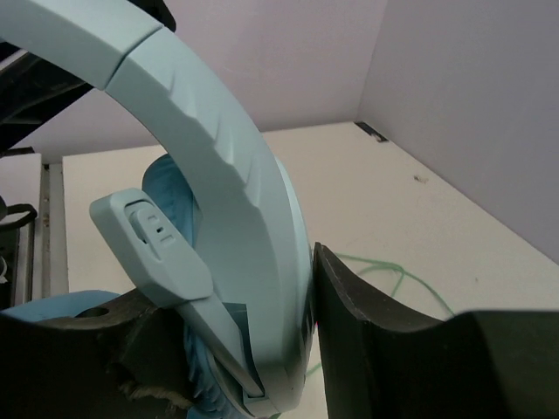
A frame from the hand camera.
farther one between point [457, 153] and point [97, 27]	point [457, 153]
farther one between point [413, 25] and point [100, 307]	point [413, 25]
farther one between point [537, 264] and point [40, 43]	point [537, 264]
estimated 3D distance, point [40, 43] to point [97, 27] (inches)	0.5
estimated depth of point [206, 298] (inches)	3.6
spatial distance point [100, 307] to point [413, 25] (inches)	32.3
